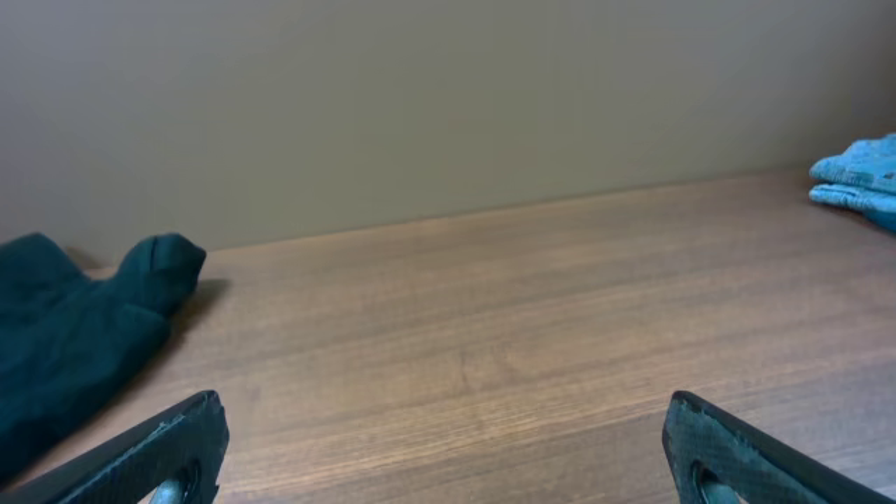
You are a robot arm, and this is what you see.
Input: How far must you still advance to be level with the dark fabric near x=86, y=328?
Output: 0.235 metres
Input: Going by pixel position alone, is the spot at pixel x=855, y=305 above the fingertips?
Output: Yes
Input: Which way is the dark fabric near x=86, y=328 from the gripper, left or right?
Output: Left
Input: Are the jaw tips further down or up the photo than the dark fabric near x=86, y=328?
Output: Down
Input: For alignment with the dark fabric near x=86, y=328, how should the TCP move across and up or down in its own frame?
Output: Left by 0.300 metres and down by 0.147 metres
